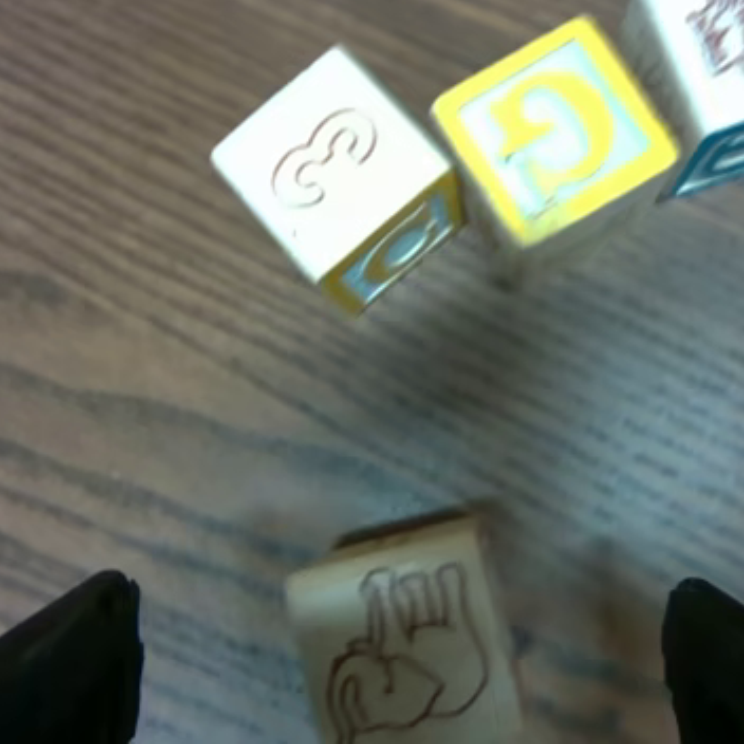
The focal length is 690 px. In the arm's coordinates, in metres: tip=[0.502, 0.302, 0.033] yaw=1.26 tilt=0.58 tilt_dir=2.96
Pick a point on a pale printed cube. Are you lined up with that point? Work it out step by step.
Pale printed cube: at (330, 163)
Going straight down, the gripper lands at: (418, 604)
Error right in the image ~ -0.015 m
Error up in the image ~ 0.069 m
Image right, in the arm's axes = (cos(yaw), sin(yaw)) = (cos(1.26), sin(1.26)) = (0.306, 0.952)
Image up, in the arm's axes = (-sin(yaw), cos(yaw)) = (-0.952, 0.306)
Move = error right * image right + error up * image up = -0.015 * (0.306, 0.952) + 0.069 * (-0.952, 0.306) = (-0.070, 0.007) m
Goal = tip + move = (0.502, 0.302) + (-0.070, 0.007) = (0.432, 0.309) m
Length of the move = sqrt((-0.070)**2 + 0.007**2) = 0.070 m
Lined up (within 0.02 m)? 0.070 >= 0.02, so no
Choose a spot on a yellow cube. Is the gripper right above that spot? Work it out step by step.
Yellow cube: at (556, 134)
Going straight down, the gripper lands at: (418, 604)
Error right in the image ~ 0.021 m
Error up in the image ~ 0.072 m
Image right, in the arm's axes = (cos(yaw), sin(yaw)) = (cos(1.26), sin(1.26)) = (0.306, 0.952)
Image up, in the arm's axes = (-sin(yaw), cos(yaw)) = (-0.952, 0.306)
Move = error right * image right + error up * image up = 0.021 * (0.306, 0.952) + 0.072 * (-0.952, 0.306) = (-0.062, 0.042) m
Goal = tip + move = (0.502, 0.302) + (-0.062, 0.042) = (0.440, 0.344) m
Length of the move = sqrt((-0.062)**2 + 0.042**2) = 0.075 m
Lined up (within 0.02 m)? 0.075 >= 0.02, so no
